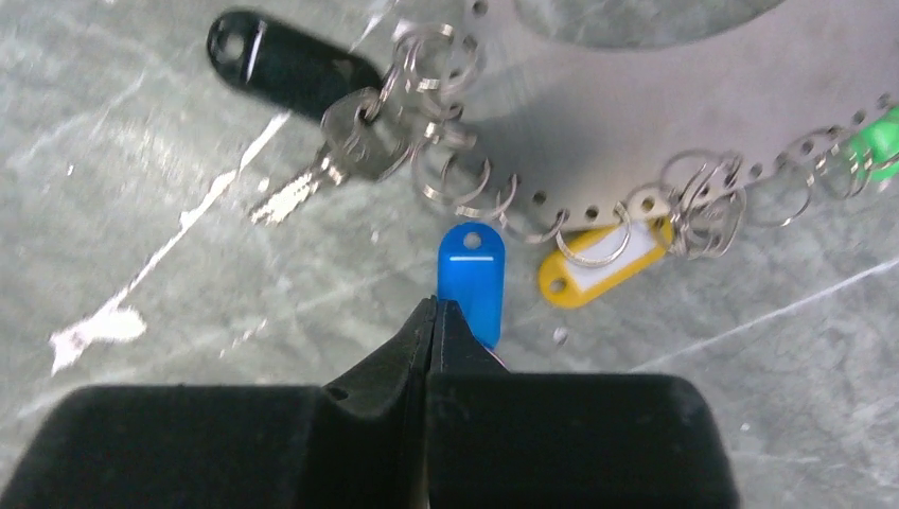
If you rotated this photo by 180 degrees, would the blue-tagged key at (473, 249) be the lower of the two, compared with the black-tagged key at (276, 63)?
no
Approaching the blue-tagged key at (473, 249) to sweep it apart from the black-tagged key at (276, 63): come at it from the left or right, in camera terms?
left
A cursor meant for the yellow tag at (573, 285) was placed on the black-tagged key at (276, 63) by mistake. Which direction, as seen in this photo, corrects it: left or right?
right
